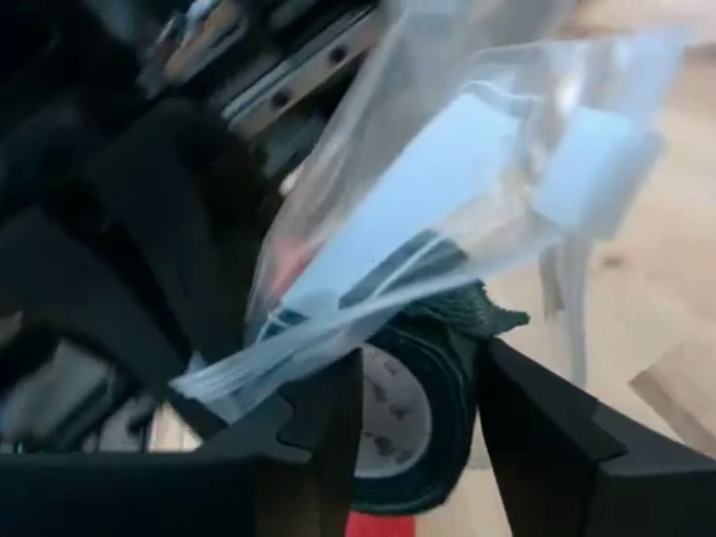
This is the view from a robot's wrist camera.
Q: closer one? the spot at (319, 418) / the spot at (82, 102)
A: the spot at (319, 418)
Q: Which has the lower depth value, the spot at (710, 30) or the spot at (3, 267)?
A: the spot at (3, 267)
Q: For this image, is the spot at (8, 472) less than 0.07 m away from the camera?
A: yep
